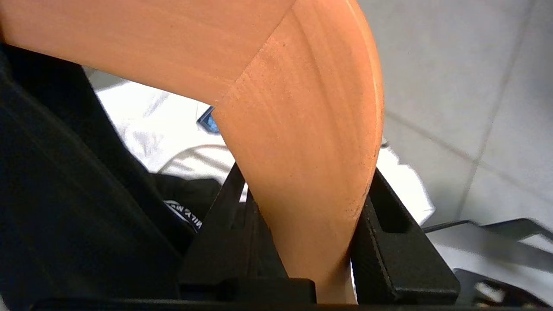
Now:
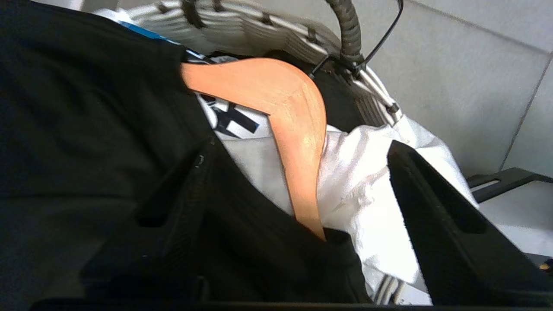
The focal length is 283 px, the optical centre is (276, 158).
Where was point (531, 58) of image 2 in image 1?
[463, 162]
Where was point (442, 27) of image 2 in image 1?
[404, 130]
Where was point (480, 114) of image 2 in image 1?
[432, 195]
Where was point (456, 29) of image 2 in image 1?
[413, 133]
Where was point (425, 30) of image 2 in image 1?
[393, 131]
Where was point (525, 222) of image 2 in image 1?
[463, 248]
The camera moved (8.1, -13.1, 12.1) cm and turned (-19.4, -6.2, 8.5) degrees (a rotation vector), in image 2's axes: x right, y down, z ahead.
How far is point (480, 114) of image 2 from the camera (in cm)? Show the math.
Match in image 1: (432, 195)
Lens distortion: small
Corrected for the turn = (432, 195) rotated by (19.4, 6.2, -8.5) degrees = (477, 69)
Parallax in y = 69 - 114 = -45 px
Pixels from centre = 69 - 158 = -89 px
Depth = (focal length * move down - pixels from centre * move ahead) / parallax = (283 * (-13.1) - (-89) * 12.1) / (-45) = (-3707.3 - (-1076.9)) / (-45) = -2630.4 / (-45) = 58.5 cm
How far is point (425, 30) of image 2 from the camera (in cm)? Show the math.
Match in image 1: (393, 131)
Lens distortion: small
Corrected for the turn = (393, 131) rotated by (19.4, 6.2, -8.5) degrees = (433, -1)
Parallax in y = -1 - 30 = -31 px
Pixels from centre = -1 - 158 = -159 px
Depth = (focal length * move down - pixels from centre * move ahead) / parallax = (283 * (-13.1) - (-159) * 12.1) / (-31) = (-3707.3 - (-1923.9)) / (-31) = -1783.4 / (-31) = 57.5 cm
